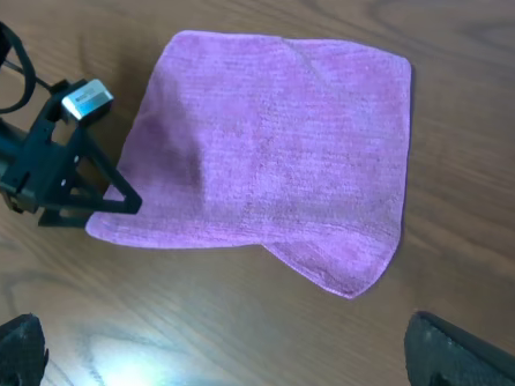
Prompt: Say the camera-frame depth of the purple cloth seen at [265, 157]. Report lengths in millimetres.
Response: 392 millimetres

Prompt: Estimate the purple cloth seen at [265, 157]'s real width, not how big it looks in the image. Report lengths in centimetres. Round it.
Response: 30 centimetres

